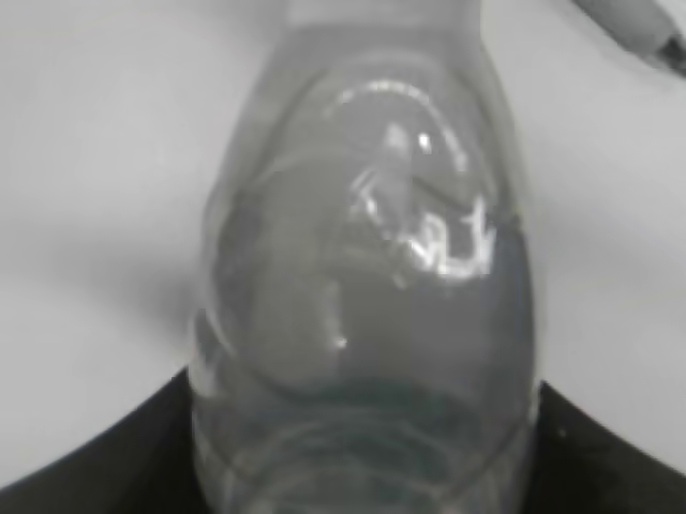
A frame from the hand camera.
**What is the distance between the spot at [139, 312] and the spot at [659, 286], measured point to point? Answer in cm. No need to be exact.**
Roughly 15 centimetres

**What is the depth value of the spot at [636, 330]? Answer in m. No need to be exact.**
Roughly 0.15 metres

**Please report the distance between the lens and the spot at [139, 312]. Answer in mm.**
Roughly 151 millimetres

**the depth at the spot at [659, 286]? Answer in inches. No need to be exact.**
Roughly 6 inches

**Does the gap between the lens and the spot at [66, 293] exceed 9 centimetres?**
Yep

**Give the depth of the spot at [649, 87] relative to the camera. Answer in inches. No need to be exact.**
Roughly 5 inches

